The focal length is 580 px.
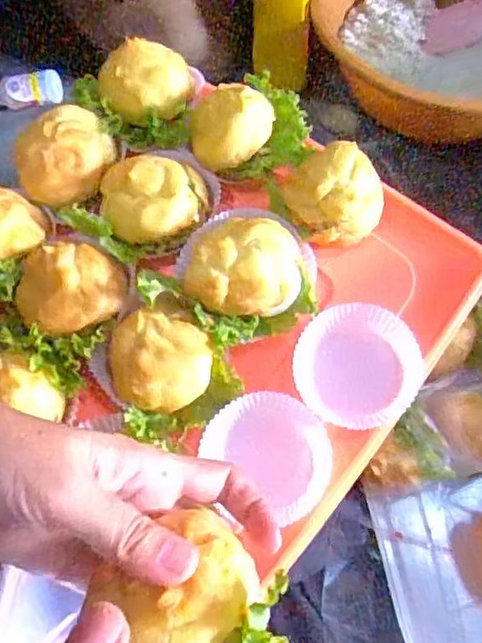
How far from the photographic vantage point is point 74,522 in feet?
0.698

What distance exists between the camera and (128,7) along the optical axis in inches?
22.58

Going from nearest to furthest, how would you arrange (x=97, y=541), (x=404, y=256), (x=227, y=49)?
(x=97, y=541) → (x=404, y=256) → (x=227, y=49)

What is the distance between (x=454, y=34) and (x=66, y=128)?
1.536ft

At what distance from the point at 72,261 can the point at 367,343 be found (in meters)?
0.183

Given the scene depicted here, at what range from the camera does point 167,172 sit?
0.359m

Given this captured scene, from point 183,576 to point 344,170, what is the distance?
0.228 m

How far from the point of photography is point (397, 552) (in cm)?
45.5

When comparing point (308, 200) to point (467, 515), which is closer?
point (308, 200)

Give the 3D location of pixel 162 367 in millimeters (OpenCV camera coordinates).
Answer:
(-43, 25, 325)

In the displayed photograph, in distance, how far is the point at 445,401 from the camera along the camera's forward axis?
0.430 meters

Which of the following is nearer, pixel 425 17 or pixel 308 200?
pixel 308 200

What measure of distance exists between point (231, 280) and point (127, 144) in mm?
141

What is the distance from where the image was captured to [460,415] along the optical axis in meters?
0.424

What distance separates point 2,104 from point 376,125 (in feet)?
1.346

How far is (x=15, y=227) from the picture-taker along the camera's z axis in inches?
13.89

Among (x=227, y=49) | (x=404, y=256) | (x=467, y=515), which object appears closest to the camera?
(x=404, y=256)

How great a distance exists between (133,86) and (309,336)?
20.2 cm

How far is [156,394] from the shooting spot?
13.04 inches

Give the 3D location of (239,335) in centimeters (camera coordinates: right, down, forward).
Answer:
(-0.1, 0.8, 34.2)

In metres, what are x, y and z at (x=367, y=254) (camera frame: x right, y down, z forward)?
(0.082, -0.044, 0.369)

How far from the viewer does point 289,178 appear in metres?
0.360
